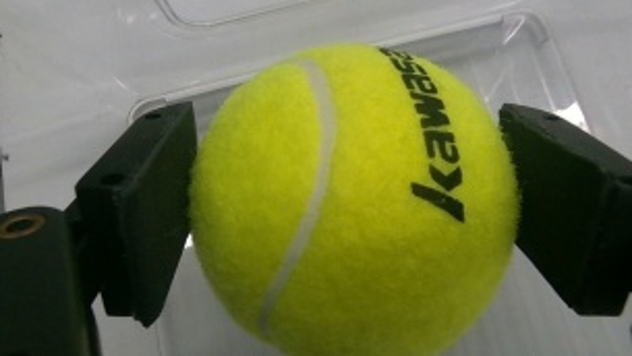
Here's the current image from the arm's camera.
Estimate the distance from the camera to pixel x=436, y=332. Reply in plain English.
Answer:
Roughly 6.9 cm from the viewpoint.
Please report how much more distance separates the camera from pixel x=214, y=317 than from pixel x=454, y=185. Reply in plain English.
Answer:
Roughly 7.8 cm farther from the camera.
Pixel x=566, y=228 — depth? Reply in plain English.
Answer:
About 8.1 cm from the camera.
How far from the camera would you say pixel x=141, y=270 is? Reply in plain English.
Answer:
Estimated at 7.5 cm.
Is pixel x=289, y=307 more distant from the camera than 15 cm?
Answer:
No.
